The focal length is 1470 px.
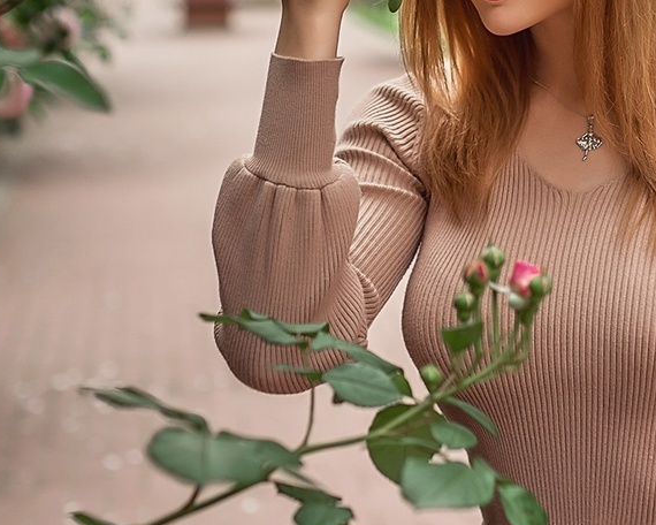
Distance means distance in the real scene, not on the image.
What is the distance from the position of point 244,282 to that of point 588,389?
0.40m

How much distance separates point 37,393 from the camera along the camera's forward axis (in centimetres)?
582

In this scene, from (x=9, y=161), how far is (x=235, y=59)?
297 inches

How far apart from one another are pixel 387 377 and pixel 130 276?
22.5 feet

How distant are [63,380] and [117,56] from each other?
12.9 metres

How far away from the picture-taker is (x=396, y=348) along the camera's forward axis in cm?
654

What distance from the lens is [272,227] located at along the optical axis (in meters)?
1.48

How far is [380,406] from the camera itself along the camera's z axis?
0.99 metres

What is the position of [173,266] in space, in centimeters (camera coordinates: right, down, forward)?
(-83, 2, 795)

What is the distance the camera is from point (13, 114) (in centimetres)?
333

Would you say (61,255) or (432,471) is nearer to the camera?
(432,471)

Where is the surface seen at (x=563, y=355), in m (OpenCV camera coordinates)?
(0.26, 0.10, 1.60)

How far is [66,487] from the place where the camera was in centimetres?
480

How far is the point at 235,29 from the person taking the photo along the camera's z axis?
23317 millimetres

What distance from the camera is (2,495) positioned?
4.72 m

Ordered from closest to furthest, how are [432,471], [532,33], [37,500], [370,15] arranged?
[432,471]
[532,33]
[37,500]
[370,15]

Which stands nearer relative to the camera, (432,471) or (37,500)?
(432,471)

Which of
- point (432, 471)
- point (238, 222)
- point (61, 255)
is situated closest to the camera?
point (432, 471)

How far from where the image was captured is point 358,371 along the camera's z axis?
0.95 meters

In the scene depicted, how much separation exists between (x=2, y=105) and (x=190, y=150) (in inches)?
340

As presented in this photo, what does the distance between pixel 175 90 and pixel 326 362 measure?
14073 mm

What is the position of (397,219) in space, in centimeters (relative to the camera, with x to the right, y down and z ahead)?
(8, -5, 176)

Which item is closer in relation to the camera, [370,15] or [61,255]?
[61,255]
